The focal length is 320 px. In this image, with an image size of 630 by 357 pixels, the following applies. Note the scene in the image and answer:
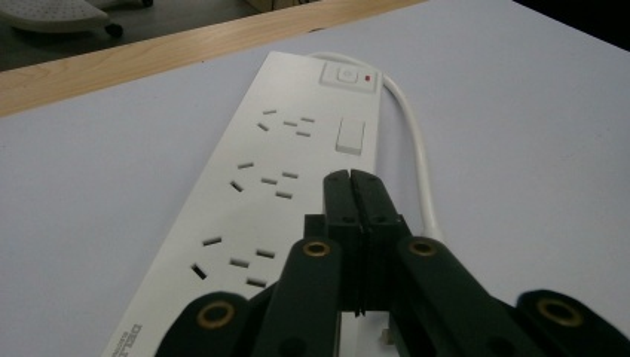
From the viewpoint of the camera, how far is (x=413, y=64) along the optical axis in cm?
28.8

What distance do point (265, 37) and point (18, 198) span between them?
0.25m

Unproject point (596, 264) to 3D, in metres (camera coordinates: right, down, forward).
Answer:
(0.152, 0.046, 0.173)

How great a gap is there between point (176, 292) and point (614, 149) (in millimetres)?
303

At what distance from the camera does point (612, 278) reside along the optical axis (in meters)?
0.17

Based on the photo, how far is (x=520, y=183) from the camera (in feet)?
0.68

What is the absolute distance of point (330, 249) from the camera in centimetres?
7.0

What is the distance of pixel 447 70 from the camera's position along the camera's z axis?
0.29 meters

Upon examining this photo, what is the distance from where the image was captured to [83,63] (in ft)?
0.93

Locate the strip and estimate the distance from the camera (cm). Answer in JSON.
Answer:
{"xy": [254, 185], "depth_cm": 15.6}

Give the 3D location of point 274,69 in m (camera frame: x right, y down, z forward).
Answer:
(-0.028, -0.075, 0.221)

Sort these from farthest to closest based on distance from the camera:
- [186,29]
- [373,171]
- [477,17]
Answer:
[186,29] > [477,17] > [373,171]

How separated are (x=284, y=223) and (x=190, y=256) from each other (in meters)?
0.04

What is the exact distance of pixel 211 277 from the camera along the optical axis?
12.6cm

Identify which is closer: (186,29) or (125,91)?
(125,91)

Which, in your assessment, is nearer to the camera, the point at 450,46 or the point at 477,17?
the point at 450,46

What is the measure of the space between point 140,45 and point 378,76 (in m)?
0.23

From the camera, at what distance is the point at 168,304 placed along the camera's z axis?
118 millimetres
